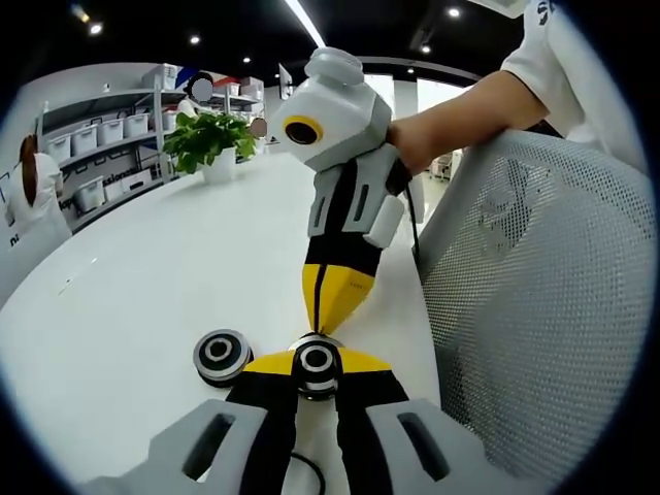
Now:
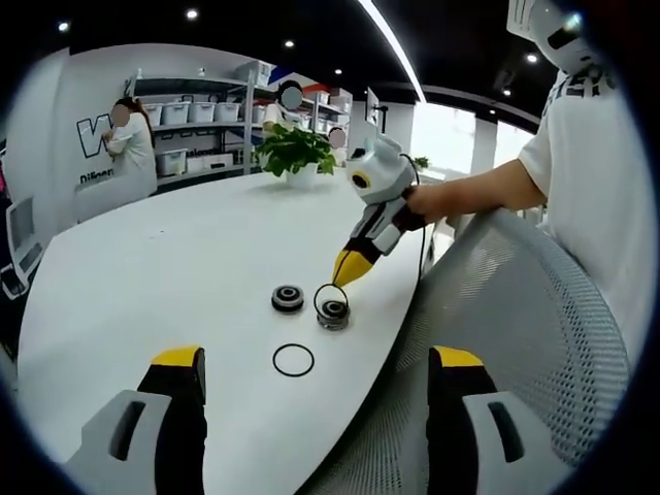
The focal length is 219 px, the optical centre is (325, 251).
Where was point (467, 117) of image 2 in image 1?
[384, 80]
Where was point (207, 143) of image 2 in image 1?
[123, 165]
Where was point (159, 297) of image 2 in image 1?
[70, 389]
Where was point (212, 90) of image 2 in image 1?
[120, 106]
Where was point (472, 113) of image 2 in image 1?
[389, 76]
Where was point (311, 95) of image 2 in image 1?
[221, 89]
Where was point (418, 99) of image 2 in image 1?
hidden
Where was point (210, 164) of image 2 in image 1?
[129, 186]
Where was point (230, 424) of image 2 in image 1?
out of view
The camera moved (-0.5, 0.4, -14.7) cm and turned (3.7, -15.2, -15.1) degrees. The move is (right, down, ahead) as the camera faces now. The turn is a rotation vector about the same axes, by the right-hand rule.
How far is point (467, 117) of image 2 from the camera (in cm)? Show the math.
Match in image 1: (384, 80)
Lens distortion: too large to triangulate
Depth by eye ≈ 393.7 cm
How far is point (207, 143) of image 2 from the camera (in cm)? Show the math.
Match in image 1: (123, 165)
Lens distortion: too large to triangulate
Depth by eye ≈ 240.1 cm
